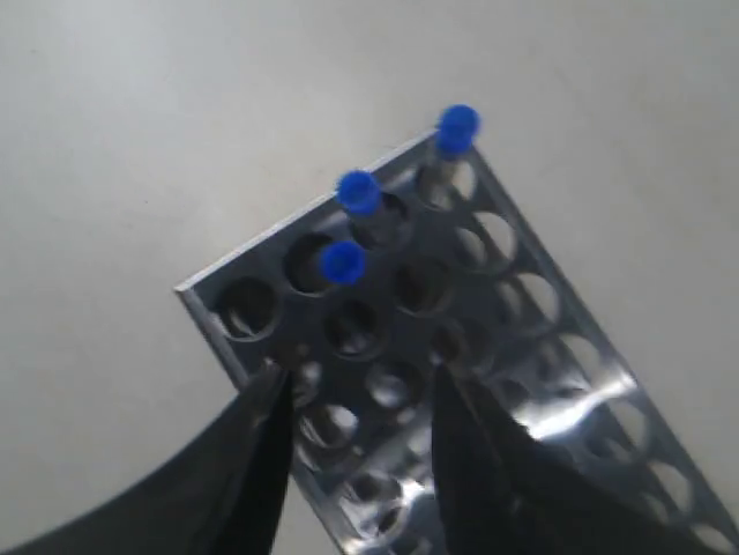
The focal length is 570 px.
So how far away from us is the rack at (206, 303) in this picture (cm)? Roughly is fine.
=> I'd estimate 18 cm.
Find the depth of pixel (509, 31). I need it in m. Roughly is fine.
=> Its depth is about 0.29 m.
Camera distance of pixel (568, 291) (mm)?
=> Maybe 189 mm.
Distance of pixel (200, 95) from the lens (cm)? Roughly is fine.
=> 28 cm, roughly.
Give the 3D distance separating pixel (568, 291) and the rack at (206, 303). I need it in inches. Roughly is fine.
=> Approximately 5 in.
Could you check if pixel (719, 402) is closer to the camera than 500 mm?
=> Yes.
